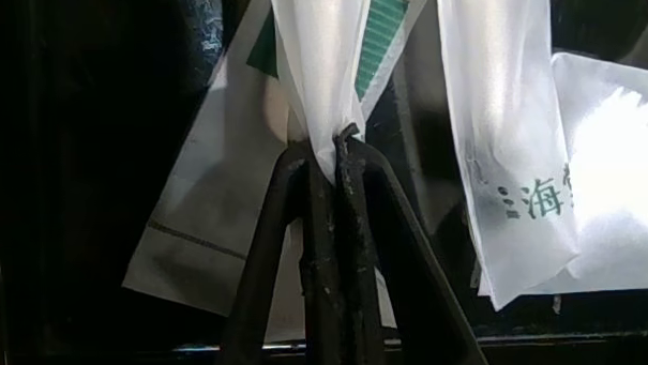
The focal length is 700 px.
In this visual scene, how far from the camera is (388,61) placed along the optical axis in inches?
6.51

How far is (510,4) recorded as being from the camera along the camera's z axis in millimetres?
145

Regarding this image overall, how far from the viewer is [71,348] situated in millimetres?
177

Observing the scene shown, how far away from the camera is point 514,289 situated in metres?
0.157

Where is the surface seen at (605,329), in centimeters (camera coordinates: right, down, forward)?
(8.4, 4.4, 21.4)

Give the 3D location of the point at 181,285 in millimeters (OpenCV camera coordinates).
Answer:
(-37, 26, 174)

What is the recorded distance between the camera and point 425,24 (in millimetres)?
177

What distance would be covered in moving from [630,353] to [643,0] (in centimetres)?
10.0

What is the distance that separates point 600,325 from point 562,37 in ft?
0.286

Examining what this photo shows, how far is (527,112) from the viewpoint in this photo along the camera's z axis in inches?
5.78

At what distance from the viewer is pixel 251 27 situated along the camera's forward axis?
0.530 ft

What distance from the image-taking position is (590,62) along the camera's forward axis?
0.163 metres

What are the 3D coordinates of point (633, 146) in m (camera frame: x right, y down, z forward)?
(0.070, -0.008, 0.165)

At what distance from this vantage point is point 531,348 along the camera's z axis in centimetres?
20.8
